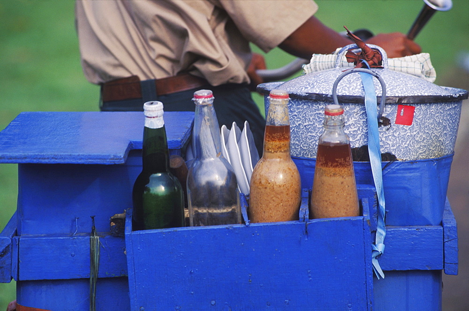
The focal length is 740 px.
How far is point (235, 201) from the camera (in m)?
1.077
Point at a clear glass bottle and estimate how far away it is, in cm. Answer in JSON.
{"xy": [210, 171], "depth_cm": 106.4}
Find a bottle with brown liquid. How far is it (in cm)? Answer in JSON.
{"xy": [275, 169], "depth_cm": 104.3}
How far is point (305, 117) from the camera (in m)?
1.114
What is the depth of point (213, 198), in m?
1.064
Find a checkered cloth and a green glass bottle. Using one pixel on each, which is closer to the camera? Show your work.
Checkered cloth: pixel (394, 64), depth: about 121.8 cm
Green glass bottle: pixel (156, 178), depth: about 106.2 cm
Compare the depths: 106.2 < 121.8
Closer: green glass bottle
